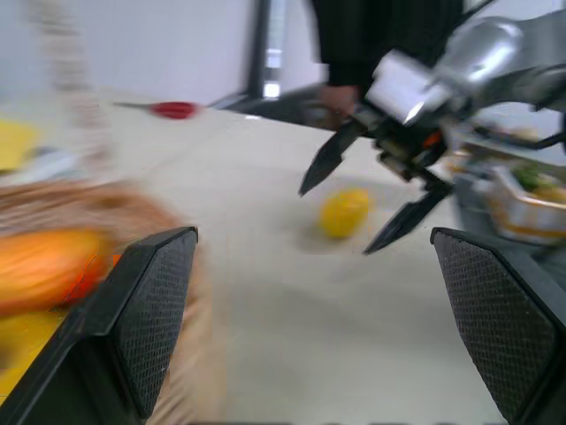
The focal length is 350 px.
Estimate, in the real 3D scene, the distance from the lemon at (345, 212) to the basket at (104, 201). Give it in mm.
219
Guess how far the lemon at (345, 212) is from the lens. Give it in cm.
35.1
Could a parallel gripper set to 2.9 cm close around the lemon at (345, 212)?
Nope.
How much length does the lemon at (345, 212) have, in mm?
65
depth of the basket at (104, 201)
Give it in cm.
22.2
